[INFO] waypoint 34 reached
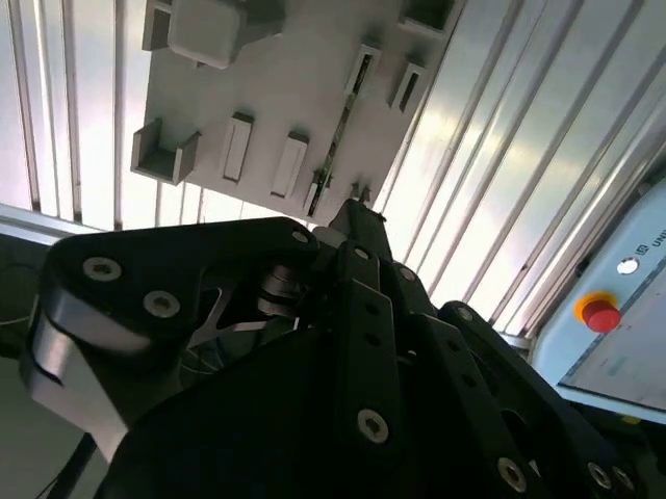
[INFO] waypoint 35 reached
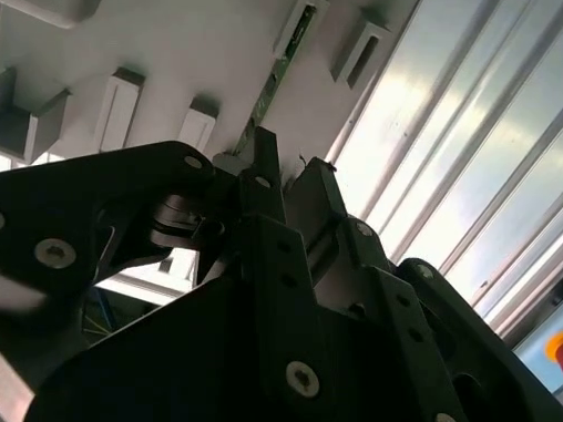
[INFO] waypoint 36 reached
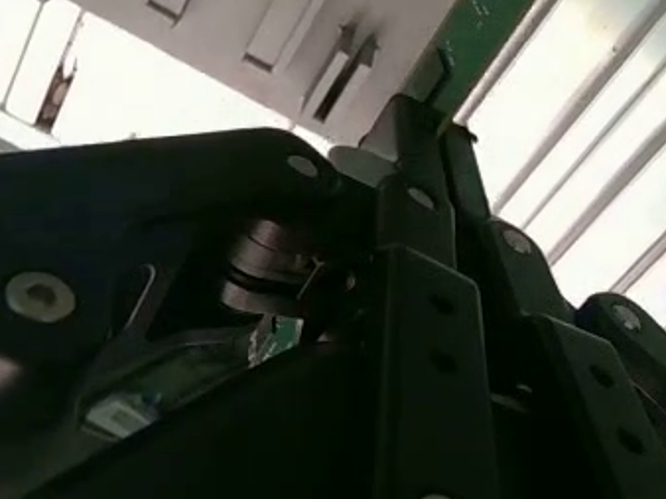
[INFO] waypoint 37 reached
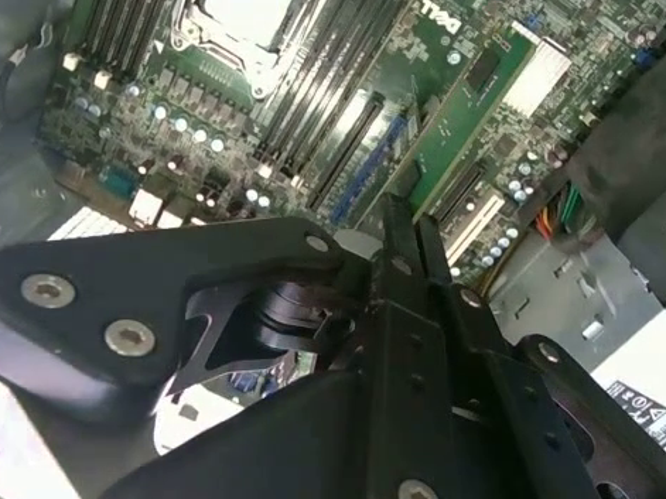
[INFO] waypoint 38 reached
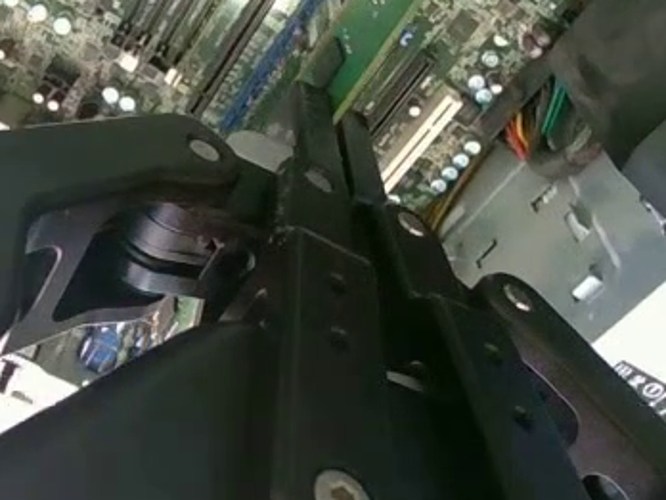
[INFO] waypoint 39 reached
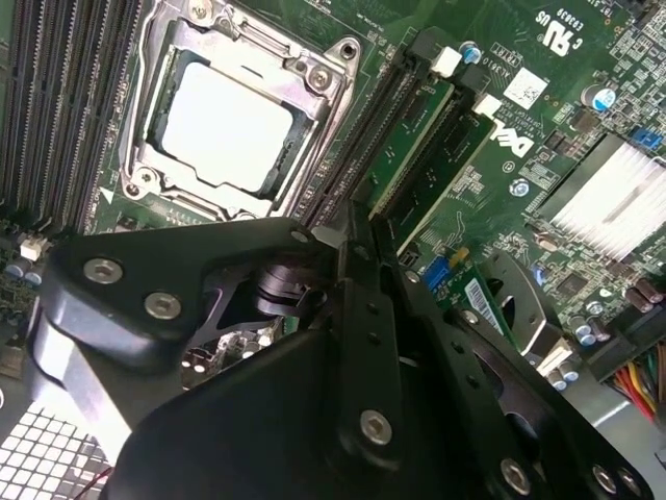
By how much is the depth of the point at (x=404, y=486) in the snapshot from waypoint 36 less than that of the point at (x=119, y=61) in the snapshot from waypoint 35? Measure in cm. 17.5 cm
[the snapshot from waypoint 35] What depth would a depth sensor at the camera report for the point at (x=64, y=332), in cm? 7.1 cm
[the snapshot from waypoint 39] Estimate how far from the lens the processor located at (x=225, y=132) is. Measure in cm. 16.1 cm
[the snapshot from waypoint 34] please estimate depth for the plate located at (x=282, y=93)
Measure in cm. 32.3 cm
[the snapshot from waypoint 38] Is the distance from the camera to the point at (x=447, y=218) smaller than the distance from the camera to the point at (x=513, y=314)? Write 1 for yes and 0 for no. 0
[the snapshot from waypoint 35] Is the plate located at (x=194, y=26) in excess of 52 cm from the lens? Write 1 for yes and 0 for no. 0
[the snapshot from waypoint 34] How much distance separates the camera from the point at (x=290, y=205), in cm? 37.1 cm
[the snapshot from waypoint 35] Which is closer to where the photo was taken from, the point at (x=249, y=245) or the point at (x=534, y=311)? The point at (x=249, y=245)
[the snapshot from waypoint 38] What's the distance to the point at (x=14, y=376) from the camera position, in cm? 28.1 cm
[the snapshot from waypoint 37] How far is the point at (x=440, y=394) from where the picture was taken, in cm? 8.5 cm
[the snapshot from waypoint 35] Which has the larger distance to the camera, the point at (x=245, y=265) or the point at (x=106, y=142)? The point at (x=106, y=142)
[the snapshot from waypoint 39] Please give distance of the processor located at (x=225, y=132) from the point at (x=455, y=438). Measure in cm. 13.4 cm
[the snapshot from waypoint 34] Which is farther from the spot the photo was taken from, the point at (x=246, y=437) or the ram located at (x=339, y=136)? The ram located at (x=339, y=136)
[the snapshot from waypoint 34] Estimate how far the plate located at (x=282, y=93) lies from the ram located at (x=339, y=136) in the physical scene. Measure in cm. 5.5 cm
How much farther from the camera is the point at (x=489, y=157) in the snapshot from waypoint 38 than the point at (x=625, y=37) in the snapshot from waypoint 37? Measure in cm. 7.4 cm
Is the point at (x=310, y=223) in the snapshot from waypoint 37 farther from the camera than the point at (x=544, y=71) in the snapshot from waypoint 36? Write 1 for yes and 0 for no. 0
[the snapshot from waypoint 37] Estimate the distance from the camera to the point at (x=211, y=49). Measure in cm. 34.9 cm
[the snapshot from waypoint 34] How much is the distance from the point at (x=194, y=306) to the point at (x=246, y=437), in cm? 2.7 cm
